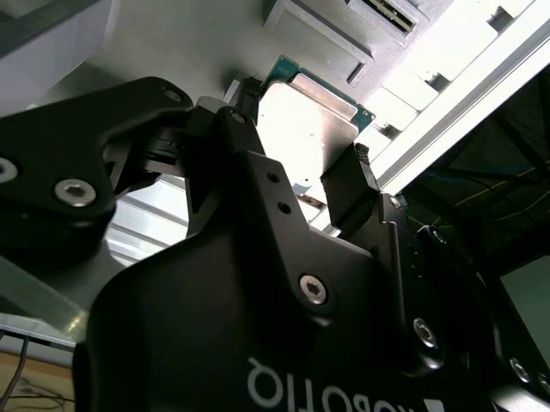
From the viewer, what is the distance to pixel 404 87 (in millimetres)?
205

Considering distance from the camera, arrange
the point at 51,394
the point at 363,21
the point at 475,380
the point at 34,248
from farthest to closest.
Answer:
the point at 51,394 → the point at 363,21 → the point at 475,380 → the point at 34,248

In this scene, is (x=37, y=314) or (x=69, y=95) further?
(x=69, y=95)

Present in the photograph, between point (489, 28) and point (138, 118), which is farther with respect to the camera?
point (489, 28)

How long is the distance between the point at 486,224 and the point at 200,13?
149.5cm

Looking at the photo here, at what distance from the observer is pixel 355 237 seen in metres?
0.128

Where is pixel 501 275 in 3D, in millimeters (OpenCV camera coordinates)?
(799, 246, 1179)

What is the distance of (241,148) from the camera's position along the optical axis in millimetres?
101

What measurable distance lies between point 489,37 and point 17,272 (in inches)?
9.02

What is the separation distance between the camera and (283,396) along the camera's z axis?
61 mm

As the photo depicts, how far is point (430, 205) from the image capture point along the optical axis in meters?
1.286

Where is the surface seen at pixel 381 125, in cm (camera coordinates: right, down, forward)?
(7.1, -5.2, 22.3)

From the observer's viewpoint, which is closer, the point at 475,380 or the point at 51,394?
the point at 475,380

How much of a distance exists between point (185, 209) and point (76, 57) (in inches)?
5.69

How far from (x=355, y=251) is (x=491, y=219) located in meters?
1.493

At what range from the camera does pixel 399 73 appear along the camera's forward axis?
0.652ft

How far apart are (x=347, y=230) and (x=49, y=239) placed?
0.104m

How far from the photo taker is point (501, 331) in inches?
3.72

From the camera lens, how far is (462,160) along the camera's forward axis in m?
1.156

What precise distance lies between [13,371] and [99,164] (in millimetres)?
1099

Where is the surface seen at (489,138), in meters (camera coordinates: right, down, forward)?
(0.702, -0.215, 1.095)

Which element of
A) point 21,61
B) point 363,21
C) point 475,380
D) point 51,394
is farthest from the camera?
point 51,394

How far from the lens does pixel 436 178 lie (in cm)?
119.1
